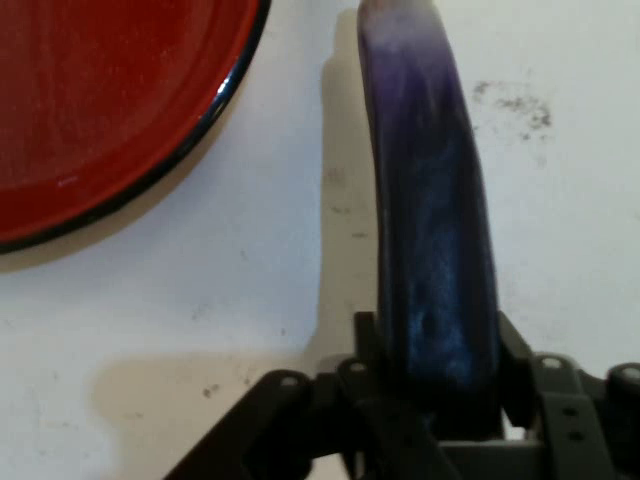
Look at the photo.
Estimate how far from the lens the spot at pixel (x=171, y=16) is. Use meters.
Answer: 0.245 meters
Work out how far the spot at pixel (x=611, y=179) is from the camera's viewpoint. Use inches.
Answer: 9.8 inches
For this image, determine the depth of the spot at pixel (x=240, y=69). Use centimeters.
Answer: 22.4 centimeters
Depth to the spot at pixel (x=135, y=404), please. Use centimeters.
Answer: 23.7 centimeters
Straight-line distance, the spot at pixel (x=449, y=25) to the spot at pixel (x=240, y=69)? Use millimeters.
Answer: 91 millimeters
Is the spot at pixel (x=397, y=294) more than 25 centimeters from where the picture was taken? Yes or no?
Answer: No
